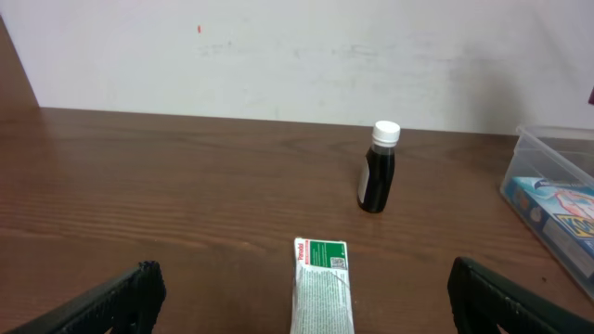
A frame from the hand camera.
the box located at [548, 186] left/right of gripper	Right
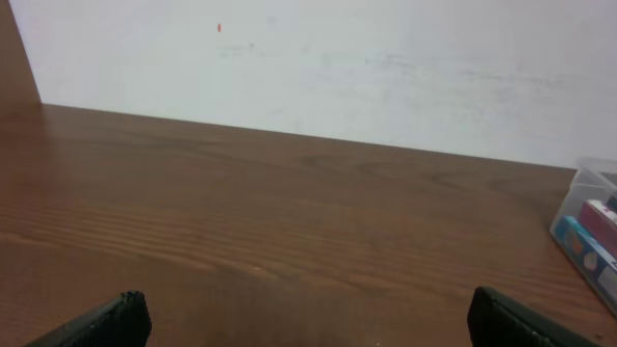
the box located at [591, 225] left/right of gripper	Right
